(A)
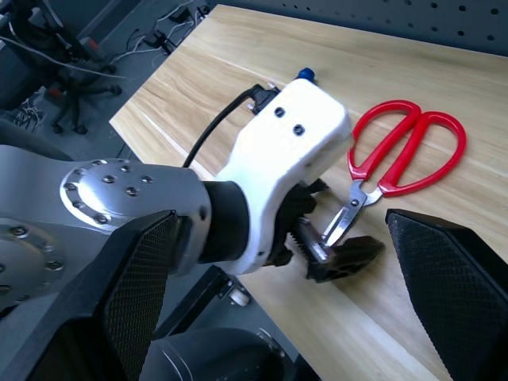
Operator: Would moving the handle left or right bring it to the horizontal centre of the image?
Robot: left
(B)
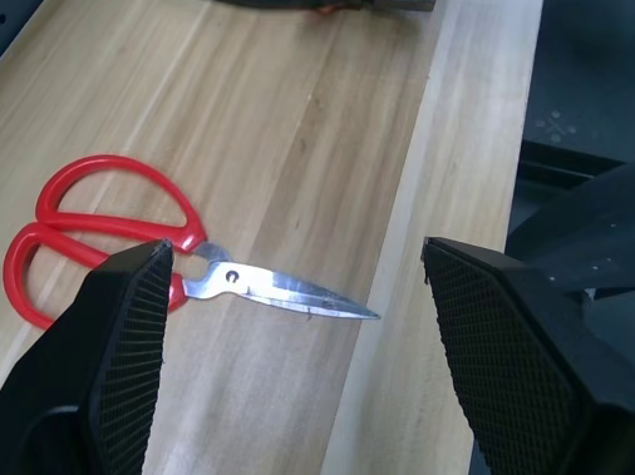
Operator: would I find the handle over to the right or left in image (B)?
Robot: left
